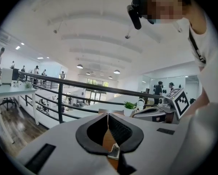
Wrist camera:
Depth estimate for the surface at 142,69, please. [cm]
329.7 centimetres
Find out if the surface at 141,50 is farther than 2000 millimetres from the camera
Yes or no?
Yes
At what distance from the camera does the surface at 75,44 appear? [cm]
299.3 centimetres
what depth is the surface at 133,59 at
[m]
3.998 metres
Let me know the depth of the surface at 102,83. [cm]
644.3 centimetres
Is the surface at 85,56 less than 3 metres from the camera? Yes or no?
No
